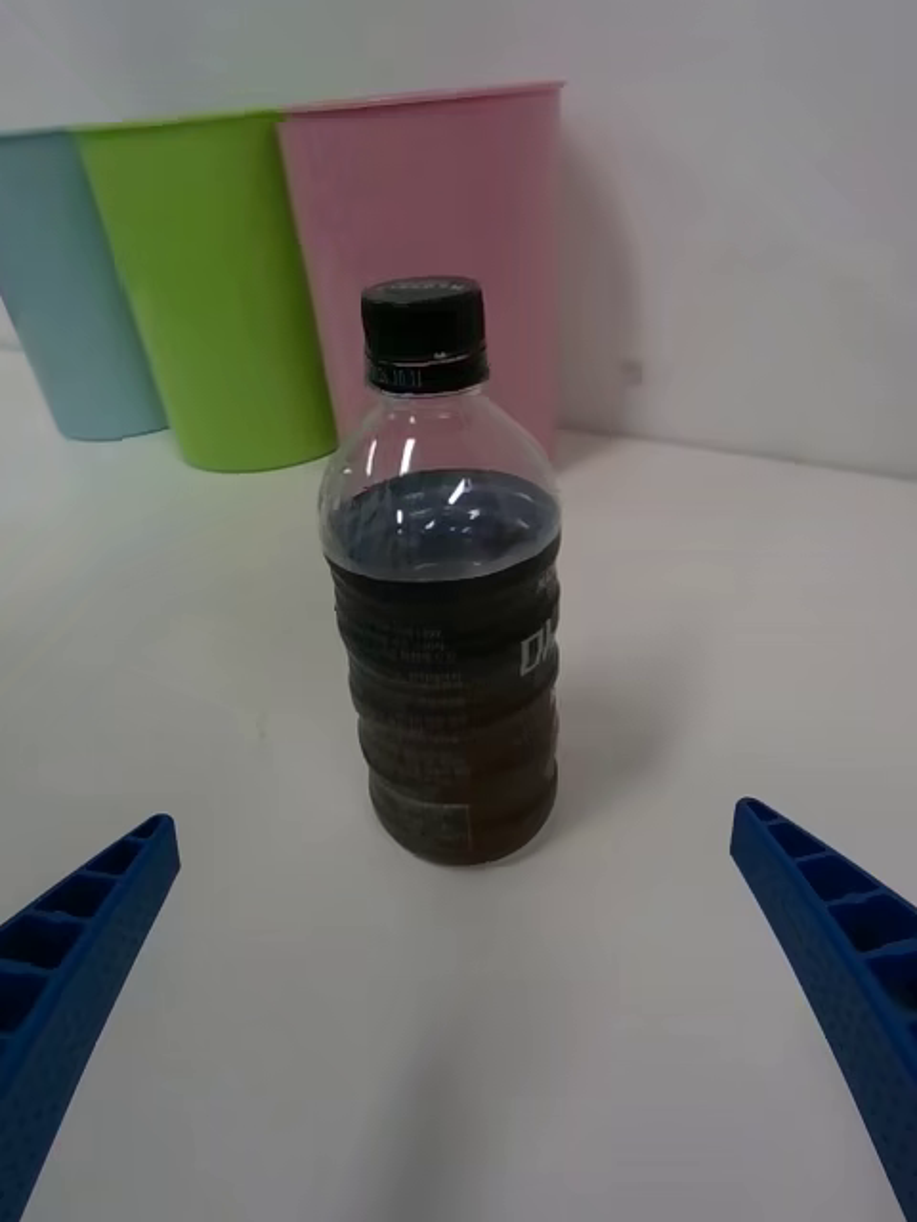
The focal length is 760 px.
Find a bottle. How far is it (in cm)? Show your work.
Position in the image: (444, 594)
Edges: (331, 571), (556, 571)
Apparent size = 556 − 331 = 225 px
Real size ≈ 6.2 cm
Depth = focal length × real size / apparent size = 760 × 6.2 / 225 = 20.9 cm
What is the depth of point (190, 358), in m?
0.508
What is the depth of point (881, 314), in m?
0.436
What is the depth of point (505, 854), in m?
0.257
